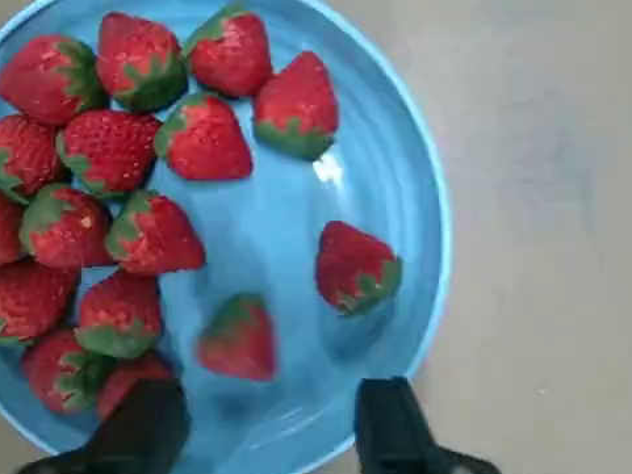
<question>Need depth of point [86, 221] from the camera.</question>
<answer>18.4 centimetres.</answer>
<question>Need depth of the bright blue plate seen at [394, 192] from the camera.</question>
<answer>19.5 centimetres.</answer>
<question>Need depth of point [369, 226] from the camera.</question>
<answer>20.0 centimetres.</answer>
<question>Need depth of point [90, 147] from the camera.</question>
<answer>17.5 centimetres.</answer>
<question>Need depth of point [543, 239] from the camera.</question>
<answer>20.4 centimetres.</answer>
